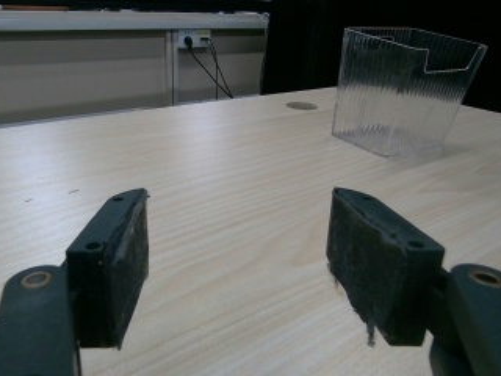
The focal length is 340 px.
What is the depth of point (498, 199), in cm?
28.2
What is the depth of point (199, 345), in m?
0.150
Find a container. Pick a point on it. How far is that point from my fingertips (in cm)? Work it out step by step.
Where the fingertips would meet: at (242, 210), depth ≈ 11.4 cm
Container: at (407, 66), depth ≈ 30.2 cm
Ahead = object depth - fingertip depth = 30.2 - 11.4 = 18.8 cm
Right of the fingertips ≈ 16.4 cm
Down from the fingertips ≈ -11.6 cm
Straight-line distance = sqrt(ahead^2 + right^2 + down^2) = sqrt(18.8^2 + 16.4^2 + (-11.6)^2) = 27.5 cm
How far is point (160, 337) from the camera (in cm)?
15.3
